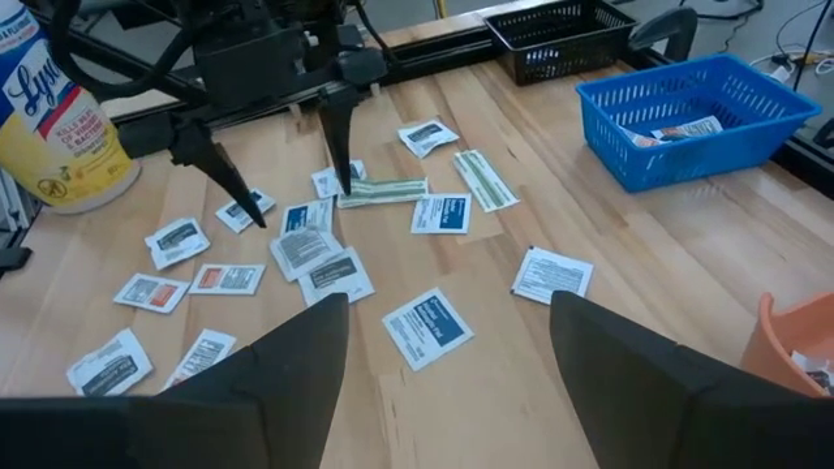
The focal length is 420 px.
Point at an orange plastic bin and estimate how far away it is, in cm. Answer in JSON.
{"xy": [798, 330], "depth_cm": 23.9}
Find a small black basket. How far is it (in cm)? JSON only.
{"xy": [545, 54], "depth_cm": 48.7}
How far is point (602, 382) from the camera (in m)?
0.08
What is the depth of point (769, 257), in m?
0.31
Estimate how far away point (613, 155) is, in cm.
37.0
